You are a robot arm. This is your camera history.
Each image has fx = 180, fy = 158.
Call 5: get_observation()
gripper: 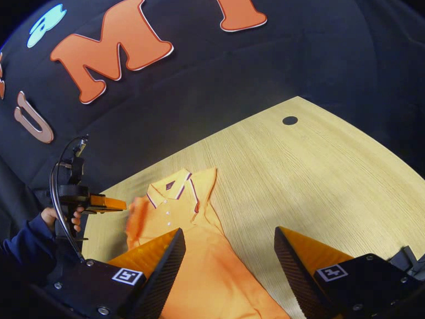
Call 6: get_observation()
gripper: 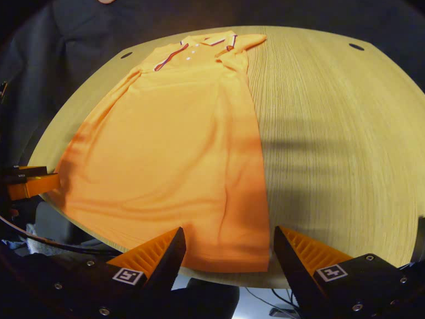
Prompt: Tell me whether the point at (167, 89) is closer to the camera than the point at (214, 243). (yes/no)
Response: No

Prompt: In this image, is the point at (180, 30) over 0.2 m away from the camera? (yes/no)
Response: Yes

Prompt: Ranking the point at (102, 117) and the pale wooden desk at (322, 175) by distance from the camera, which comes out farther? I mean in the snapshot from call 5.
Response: point at (102, 117)

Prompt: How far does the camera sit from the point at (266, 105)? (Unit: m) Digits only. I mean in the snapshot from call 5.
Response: 0.633

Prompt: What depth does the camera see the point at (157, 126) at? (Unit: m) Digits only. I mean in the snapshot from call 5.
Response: 0.601

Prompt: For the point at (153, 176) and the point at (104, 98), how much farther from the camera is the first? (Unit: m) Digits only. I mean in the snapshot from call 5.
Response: 0.180

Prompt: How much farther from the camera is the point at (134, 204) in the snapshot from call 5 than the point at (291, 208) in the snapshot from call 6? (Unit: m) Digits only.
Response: 0.413

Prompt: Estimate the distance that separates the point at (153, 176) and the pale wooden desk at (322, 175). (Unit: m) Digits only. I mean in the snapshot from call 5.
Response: 0.565

